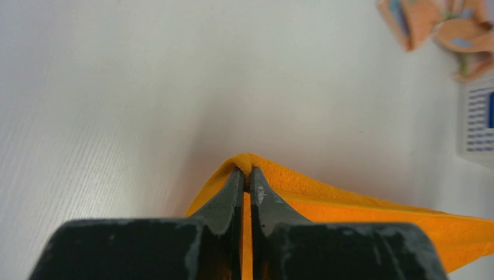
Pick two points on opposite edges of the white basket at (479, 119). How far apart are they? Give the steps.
Real size ~ 18.1 cm
Opposite edges: (475, 80), (475, 162)
Apparent size = 162 - 80 = 82 px
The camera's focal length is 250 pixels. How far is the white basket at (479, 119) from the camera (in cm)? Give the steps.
Depth = focal length * real size / apparent size = 250 * 18.1 / 82 = 55.2 cm
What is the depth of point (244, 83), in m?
0.362
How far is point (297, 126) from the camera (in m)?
0.391
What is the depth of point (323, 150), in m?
0.406
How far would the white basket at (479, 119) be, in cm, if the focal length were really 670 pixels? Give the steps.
Depth = focal length * real size / apparent size = 670 * 18.1 / 82 = 147.9 cm
